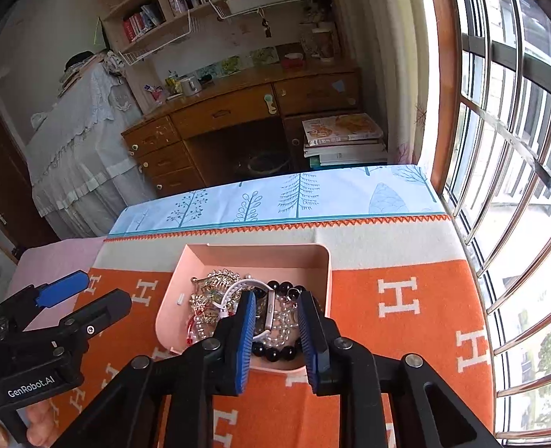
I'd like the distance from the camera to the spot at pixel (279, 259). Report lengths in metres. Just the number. 0.283
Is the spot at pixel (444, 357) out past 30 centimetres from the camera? No
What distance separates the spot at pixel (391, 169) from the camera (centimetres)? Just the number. 38.9
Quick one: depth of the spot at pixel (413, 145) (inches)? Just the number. 20.4
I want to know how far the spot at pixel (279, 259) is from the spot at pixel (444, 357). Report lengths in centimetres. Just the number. 22.5
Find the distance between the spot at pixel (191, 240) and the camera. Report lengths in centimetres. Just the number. 37.7
